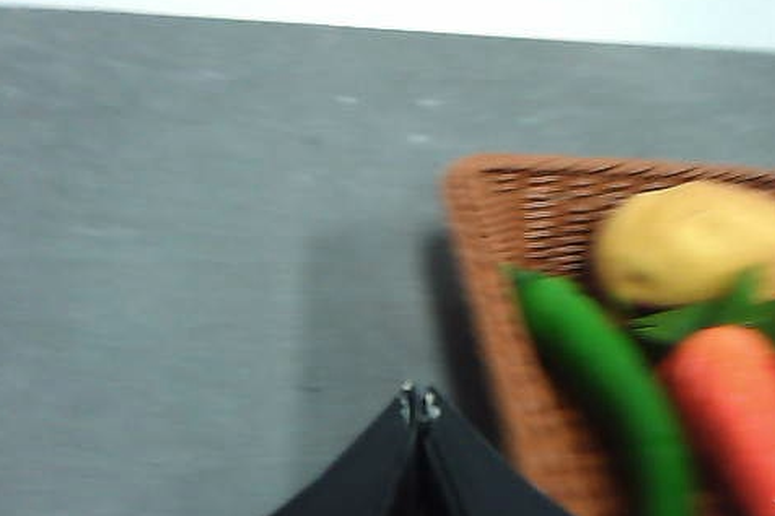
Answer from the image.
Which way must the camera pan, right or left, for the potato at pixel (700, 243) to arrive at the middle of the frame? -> Right.
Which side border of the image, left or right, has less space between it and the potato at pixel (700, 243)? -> Right.
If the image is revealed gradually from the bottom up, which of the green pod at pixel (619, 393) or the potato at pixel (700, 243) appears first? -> The green pod.
